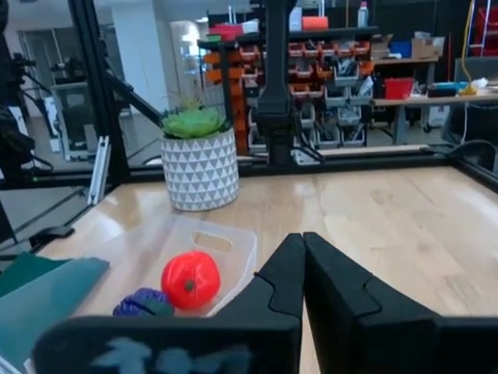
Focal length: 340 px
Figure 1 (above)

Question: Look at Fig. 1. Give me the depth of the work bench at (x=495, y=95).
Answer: 6.9 ft.

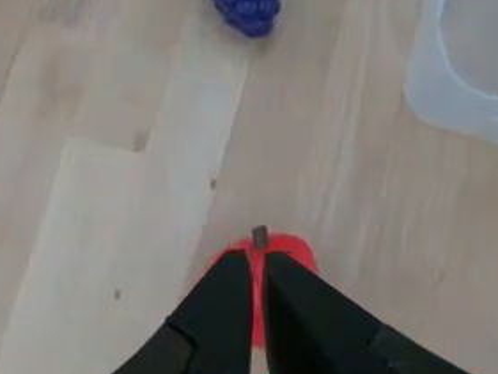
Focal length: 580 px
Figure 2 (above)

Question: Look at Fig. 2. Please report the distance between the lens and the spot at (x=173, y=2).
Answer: 1.2 ft.

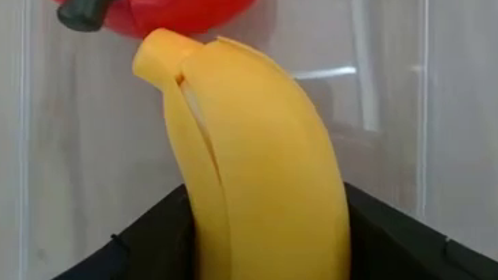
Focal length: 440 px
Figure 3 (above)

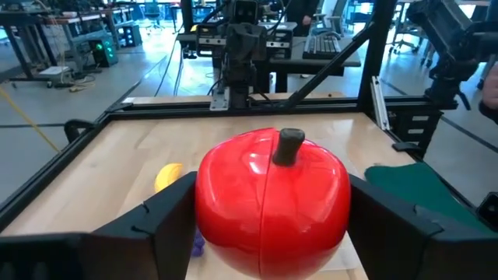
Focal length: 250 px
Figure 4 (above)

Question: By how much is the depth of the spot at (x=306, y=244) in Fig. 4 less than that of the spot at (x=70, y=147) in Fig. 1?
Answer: 11.0 ft.

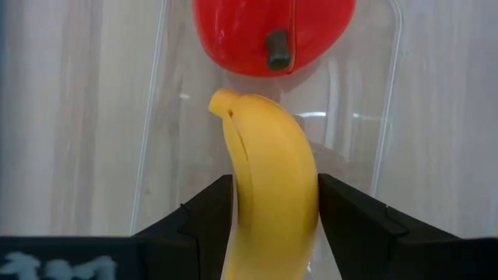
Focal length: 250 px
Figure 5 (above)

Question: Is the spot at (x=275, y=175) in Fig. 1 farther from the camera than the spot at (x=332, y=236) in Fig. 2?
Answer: Yes.

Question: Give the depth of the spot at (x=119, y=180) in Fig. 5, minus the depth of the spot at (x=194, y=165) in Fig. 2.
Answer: -0.7 ft.

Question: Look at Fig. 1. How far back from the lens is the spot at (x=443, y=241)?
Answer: 1.4 ft.

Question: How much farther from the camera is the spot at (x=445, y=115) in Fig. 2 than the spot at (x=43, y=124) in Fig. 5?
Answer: 0.7 ft.

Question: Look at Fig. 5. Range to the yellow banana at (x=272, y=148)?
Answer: 0.3 ft.

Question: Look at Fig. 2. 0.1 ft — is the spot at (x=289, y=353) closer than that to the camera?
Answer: No.

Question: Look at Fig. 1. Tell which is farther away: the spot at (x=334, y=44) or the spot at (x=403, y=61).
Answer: The spot at (x=403, y=61).

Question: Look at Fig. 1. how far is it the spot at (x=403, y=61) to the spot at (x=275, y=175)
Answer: 11.1 ft.

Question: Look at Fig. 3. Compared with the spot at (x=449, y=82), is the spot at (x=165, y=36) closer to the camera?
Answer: Yes.

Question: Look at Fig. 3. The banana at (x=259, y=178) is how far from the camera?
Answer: 0.3 ft.

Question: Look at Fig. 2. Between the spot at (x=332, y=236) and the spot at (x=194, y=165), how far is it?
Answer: 0.3 ft.

